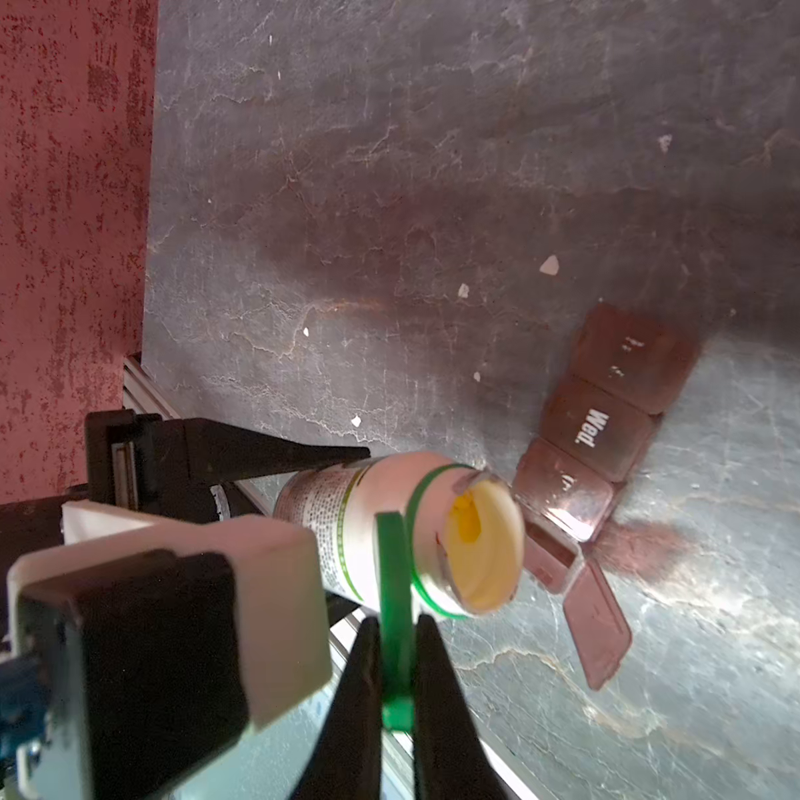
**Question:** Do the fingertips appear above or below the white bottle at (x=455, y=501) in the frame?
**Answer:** below

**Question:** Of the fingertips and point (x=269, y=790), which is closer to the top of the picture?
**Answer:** the fingertips

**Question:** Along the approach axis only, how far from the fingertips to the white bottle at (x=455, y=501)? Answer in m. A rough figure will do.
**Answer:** approx. 0.04 m

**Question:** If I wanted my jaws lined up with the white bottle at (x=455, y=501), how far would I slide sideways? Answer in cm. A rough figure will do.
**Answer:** 2 cm to the right

